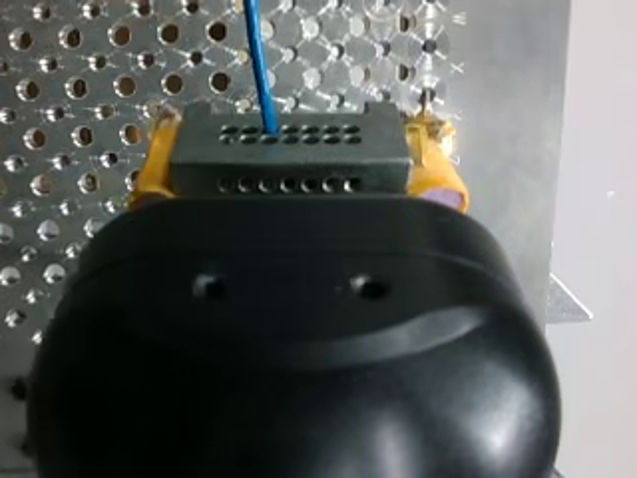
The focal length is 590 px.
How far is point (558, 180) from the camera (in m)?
0.29
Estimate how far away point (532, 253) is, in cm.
28.7
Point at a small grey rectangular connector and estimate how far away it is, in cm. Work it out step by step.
Position in the image: (341, 152)
Edge pixels: (176, 149), (407, 149)
Span in the image = 407 − 176 = 231 px
Real span ≈ 4.7 cm
Distance = focal length × real span ÷ span in the image = 590 × 4.7 ÷ 231 = 12.0 cm
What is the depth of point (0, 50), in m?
0.25
